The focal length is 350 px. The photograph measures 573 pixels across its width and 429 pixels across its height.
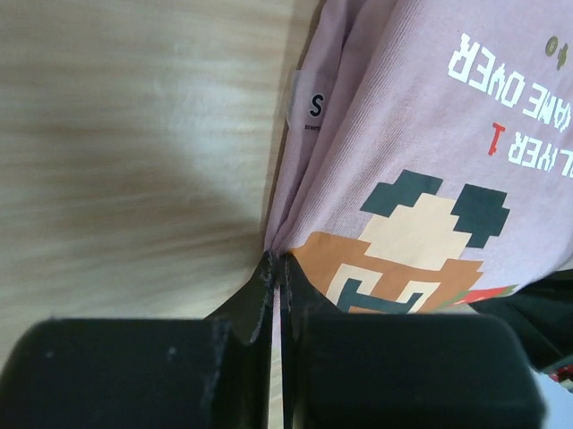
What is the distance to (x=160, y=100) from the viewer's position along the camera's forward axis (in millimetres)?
99

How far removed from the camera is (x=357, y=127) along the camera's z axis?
0.118 m

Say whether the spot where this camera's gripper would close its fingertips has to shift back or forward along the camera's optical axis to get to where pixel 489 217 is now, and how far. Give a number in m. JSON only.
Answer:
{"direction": "forward", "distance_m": 0.031}

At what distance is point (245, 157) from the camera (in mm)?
124

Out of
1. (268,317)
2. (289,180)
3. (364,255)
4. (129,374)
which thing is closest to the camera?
(129,374)

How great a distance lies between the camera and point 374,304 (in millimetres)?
169

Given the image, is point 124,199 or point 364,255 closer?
point 124,199

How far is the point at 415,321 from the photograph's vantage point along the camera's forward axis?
3.4 centimetres

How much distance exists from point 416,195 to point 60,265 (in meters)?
0.133

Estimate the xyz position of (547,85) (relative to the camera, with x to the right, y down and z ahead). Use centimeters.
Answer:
(12.1, -6.1, 16.2)

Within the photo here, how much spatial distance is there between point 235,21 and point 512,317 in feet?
0.939

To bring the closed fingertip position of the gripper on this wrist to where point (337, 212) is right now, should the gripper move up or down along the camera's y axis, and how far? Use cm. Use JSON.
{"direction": "up", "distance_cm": 2.0}

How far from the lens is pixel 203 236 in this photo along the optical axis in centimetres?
13.0

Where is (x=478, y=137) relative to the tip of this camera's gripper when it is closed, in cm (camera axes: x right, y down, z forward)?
(8.6, -5.3, 0.2)

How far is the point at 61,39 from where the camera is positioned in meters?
0.080

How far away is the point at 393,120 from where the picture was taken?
0.405 feet

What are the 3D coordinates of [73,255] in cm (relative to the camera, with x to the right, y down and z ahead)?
(-6.5, 1.2, 10.6)

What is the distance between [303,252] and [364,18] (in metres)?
0.086

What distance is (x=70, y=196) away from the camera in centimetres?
9.7

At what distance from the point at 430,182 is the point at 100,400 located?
0.475 ft

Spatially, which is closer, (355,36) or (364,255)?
(355,36)

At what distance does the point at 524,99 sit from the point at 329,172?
4.15 inches

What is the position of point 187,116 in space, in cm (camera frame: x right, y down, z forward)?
(-3.0, -3.0, 10.5)

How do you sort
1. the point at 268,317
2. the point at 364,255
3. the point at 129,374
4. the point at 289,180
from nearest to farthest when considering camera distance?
the point at 129,374 < the point at 268,317 < the point at 289,180 < the point at 364,255

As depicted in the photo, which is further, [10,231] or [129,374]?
[10,231]

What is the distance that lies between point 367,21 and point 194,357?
0.119 m

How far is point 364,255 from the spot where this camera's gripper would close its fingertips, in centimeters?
3.7
